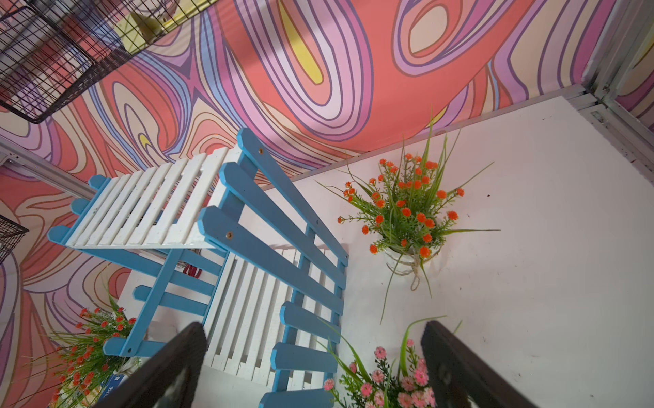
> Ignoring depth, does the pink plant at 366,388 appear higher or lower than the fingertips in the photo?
lower
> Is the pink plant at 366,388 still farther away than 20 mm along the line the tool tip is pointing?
yes
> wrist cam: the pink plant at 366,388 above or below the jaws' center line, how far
132 mm down
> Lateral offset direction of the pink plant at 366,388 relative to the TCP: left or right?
right
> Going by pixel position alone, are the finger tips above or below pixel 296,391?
above
